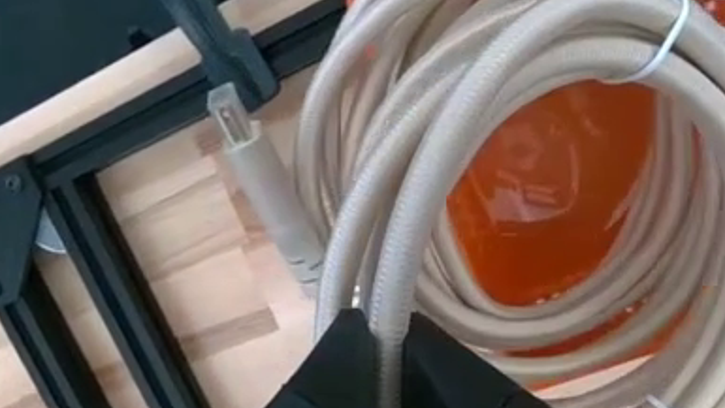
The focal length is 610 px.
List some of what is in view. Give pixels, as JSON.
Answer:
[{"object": "beige USB cable", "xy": [571, 141]}]

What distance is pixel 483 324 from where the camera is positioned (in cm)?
15.8

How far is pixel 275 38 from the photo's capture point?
0.256 metres

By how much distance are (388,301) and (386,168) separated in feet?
0.075

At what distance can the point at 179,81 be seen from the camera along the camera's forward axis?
26.5 centimetres

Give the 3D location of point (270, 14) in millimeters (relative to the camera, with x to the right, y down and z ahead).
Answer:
(-41, -82, 268)

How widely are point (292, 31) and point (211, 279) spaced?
0.125 metres

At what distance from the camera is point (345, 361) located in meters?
0.082

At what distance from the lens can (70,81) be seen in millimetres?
656

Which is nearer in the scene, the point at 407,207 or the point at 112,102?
the point at 407,207

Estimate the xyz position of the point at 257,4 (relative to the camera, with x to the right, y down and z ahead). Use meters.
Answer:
(-0.047, -0.087, 0.269)

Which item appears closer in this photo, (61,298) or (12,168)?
(12,168)

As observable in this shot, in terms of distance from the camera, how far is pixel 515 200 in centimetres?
26.7

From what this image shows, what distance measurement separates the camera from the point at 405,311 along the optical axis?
9.7 cm

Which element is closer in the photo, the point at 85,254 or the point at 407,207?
the point at 407,207

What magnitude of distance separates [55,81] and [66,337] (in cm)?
44.7

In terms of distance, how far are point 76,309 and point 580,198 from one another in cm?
25.4

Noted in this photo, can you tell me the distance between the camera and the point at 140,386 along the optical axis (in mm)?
290
